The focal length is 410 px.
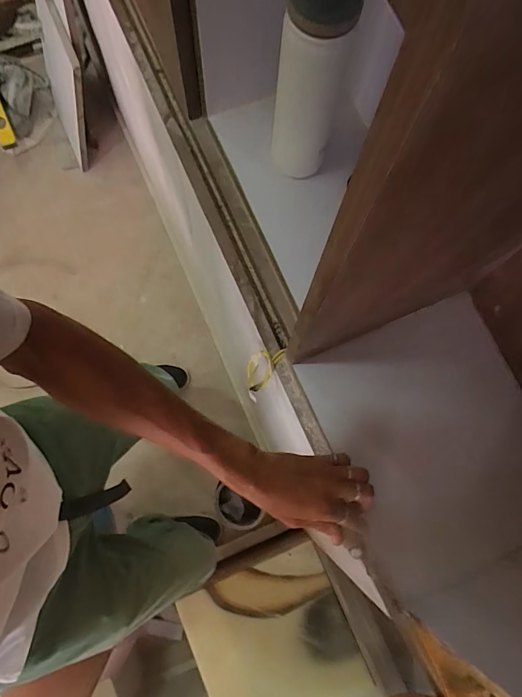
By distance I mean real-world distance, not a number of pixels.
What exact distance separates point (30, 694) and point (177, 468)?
2.064 feet

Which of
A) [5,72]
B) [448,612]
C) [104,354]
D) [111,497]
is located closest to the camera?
[104,354]

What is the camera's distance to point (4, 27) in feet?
4.593

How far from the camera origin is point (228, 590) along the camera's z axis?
2.963 feet

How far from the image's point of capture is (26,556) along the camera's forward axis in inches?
12.57

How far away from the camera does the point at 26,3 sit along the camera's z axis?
1.347 m

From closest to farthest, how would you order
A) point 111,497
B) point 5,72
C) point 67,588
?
point 67,588 → point 111,497 → point 5,72

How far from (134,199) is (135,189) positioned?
3.3 centimetres

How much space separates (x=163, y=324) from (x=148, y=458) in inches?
18.10

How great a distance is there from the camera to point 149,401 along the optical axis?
384mm

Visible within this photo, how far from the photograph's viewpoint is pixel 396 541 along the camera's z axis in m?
0.485

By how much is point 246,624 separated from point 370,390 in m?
0.709

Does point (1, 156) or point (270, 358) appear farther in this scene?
point (1, 156)

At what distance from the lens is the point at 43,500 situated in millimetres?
376

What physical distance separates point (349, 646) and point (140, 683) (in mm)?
853

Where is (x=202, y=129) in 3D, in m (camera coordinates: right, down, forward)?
(-0.083, -0.303, 0.612)

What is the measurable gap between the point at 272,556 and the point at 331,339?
2.296ft

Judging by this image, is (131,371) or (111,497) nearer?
(131,371)

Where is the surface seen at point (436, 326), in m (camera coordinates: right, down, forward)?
(0.225, -0.024, 0.537)

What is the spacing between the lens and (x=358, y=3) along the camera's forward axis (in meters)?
0.422

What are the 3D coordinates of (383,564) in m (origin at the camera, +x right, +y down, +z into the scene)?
(0.149, 0.265, 0.472)

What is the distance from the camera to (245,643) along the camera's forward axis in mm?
849
